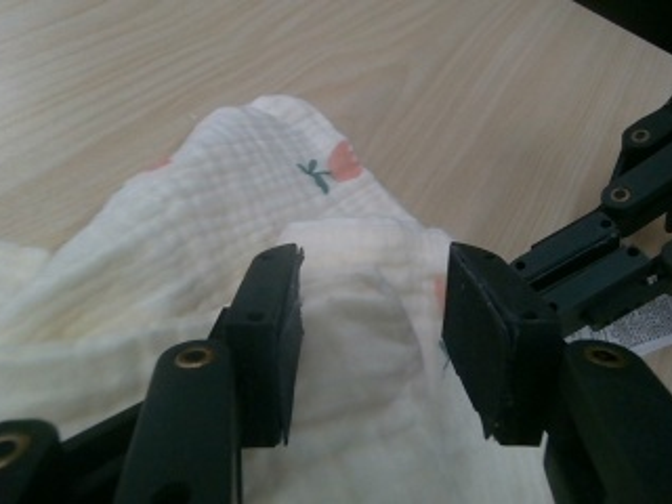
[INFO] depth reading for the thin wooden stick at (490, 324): thin wooden stick not found
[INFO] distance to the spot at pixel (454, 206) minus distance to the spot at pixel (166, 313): 80 millimeters
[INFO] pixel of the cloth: (253, 179)
